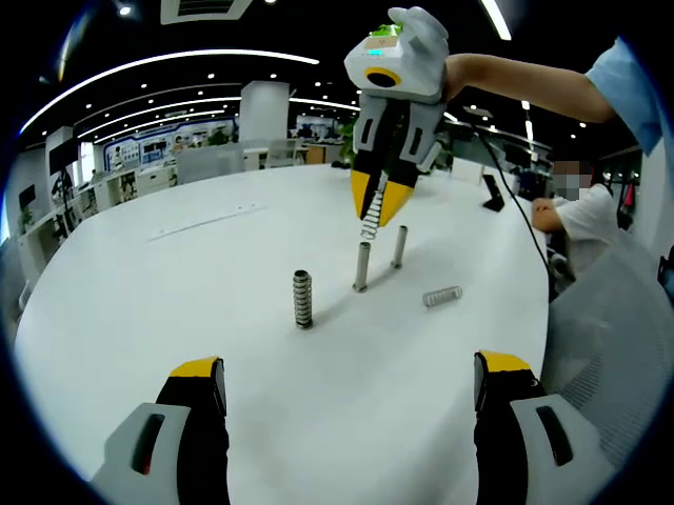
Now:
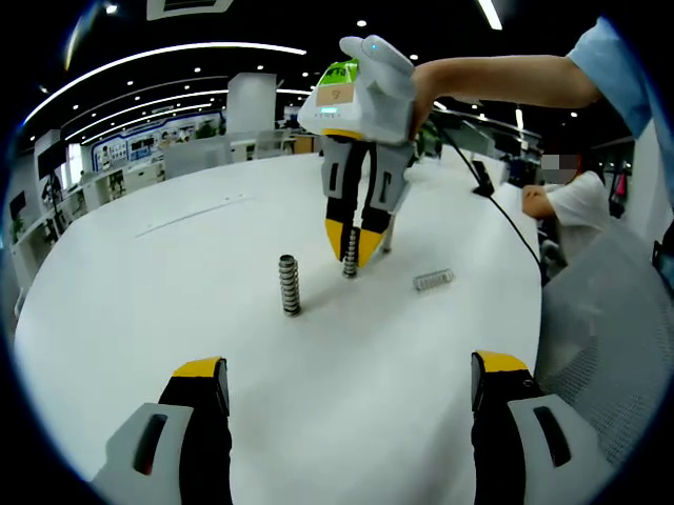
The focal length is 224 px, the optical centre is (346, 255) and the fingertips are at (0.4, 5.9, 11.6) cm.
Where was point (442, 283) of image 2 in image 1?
[451, 299]
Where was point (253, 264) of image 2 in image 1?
[265, 277]
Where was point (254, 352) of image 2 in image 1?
[262, 363]
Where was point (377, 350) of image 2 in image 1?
[384, 364]
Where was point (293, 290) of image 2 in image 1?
[306, 304]
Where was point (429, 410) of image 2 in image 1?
[432, 418]
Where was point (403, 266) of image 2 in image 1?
[413, 282]
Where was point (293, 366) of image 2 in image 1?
[301, 378]
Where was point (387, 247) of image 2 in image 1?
[398, 263]
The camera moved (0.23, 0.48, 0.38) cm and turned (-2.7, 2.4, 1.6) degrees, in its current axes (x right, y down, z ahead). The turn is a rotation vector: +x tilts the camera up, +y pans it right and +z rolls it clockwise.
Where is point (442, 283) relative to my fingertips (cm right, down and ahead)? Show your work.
Match in image 1: (451, 299)
Lens distortion: small
Corrected for the turn = (451, 299) rotated by (2.7, -2.4, -1.6) degrees = (440, 285)
Parallax in x = 440 - 442 = -2 px, too small to triangulate
Depth ≈ 25.2 cm
Right of the camera ≈ 11.6 cm
Down from the camera ≈ 3.3 cm
Offset = (right, down, depth) - fingertips = (11.6, 3.3, 25.2) - (0.4, 5.9, 11.6) = (11.2, -2.6, 13.6) cm
Is that point where the fingertips would close? no
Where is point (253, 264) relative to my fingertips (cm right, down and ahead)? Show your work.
Match in image 1: (265, 277)
Lens distortion: small
Corrected for the turn = (265, 277) rotated by (2.7, -2.4, -1.6) degrees = (255, 269)
Parallax in y = 269 - 264 = 5 px, too small to triangulate
Depth ≈ 26.1 cm
Right of the camera ≈ -11.5 cm
Down from the camera ≈ 1.1 cm
Offset = (right, down, depth) - fingertips = (-11.5, 1.1, 26.1) - (0.4, 5.9, 11.6) = (-11.9, -4.8, 14.5) cm
Is that point where the fingertips would close? no
